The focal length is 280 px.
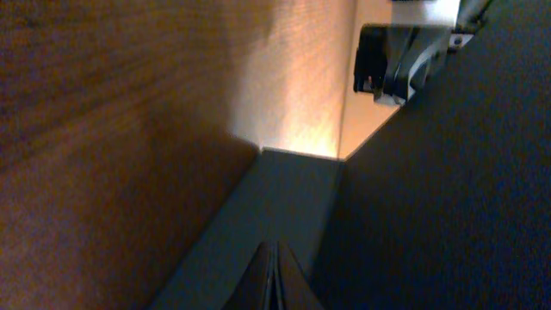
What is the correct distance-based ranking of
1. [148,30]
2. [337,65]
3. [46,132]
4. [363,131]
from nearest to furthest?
[46,132], [148,30], [337,65], [363,131]

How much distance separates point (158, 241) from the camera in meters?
0.158

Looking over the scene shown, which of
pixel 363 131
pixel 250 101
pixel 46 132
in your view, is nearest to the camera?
pixel 46 132

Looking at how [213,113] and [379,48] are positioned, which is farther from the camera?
[379,48]

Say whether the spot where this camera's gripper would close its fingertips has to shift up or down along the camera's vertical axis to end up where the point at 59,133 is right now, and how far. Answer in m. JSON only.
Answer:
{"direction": "up", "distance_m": 0.042}

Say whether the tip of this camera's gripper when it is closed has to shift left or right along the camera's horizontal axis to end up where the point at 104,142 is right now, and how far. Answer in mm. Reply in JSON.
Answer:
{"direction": "left", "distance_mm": 71}

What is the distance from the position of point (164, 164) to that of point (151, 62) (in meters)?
0.053

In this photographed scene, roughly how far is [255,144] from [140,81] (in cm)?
14.4

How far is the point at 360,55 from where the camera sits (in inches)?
10.59

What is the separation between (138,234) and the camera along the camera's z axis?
142 millimetres

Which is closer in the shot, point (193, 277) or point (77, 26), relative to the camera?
point (77, 26)

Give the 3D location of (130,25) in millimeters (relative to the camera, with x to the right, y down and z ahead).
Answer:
(-62, -55, 118)

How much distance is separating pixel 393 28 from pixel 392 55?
4.6 cm

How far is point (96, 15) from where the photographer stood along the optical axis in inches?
4.07

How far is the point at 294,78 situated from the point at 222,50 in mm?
165

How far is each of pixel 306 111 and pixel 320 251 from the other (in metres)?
0.277

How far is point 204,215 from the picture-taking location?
20.0cm

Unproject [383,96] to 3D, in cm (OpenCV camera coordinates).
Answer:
(8.6, -4.7, 22.5)

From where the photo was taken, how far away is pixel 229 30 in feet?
0.621

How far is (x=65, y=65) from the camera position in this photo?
9.6 centimetres

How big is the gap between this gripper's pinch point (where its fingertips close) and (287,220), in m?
0.110

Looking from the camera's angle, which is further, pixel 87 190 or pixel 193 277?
pixel 193 277

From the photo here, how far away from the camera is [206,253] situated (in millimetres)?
186

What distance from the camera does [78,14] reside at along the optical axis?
0.320 feet

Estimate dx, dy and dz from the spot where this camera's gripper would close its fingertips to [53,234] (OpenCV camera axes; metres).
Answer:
(-0.081, -0.005, 0.007)

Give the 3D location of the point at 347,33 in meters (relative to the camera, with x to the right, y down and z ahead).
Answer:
(0.172, -0.298, 0.677)

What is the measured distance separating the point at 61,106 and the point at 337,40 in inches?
21.50
